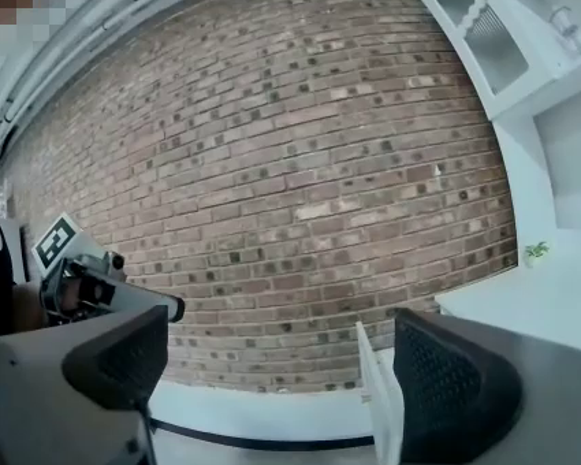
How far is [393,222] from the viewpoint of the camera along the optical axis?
0.686m

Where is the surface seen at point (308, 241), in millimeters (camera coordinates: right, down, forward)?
(62, 31, 725)

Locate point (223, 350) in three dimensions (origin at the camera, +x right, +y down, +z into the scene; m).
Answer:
(-0.274, 0.509, 0.803)

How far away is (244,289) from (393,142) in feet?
2.517

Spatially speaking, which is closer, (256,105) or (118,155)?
(256,105)

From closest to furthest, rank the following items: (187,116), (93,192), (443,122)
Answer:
(443,122)
(187,116)
(93,192)

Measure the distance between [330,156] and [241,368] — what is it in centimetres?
92.3

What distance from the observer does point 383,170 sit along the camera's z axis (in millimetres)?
676

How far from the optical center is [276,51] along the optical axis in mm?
678

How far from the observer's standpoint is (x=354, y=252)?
27.90 inches

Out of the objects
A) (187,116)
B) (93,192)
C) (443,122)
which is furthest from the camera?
(93,192)

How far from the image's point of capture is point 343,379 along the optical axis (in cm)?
74.8

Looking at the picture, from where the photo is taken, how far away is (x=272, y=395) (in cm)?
78.1

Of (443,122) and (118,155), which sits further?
(118,155)

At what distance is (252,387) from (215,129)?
3.645ft

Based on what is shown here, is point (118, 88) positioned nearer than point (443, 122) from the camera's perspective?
No

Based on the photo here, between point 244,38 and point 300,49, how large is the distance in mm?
279

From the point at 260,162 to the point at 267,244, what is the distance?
30.2cm

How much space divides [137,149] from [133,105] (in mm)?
270

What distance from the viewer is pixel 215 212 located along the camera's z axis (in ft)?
2.492

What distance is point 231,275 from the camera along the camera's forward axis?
2.526 feet

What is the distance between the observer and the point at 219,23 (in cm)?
69.1

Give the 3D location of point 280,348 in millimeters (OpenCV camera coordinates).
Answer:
(-32, 454, 769)
